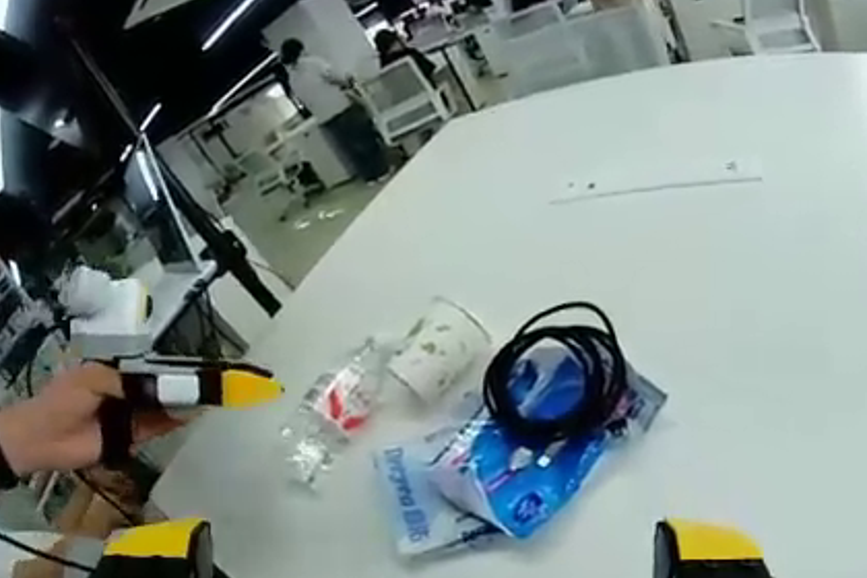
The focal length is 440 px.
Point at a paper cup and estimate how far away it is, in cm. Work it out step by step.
Location: (448, 339)
Edges: (409, 386), (468, 315)
Apparent size = sqrt((468 - 409)^2 + (386 - 315)^2) = 92 px
Actual size ≈ 8.0 cm
Depth = focal length * actual size / apparent size = 440 * 8.0 / 92 = 38.3 cm
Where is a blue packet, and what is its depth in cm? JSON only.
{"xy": [512, 484], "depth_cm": 27.3}
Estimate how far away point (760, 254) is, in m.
0.311
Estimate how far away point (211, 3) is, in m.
3.167
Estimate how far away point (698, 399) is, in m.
0.264
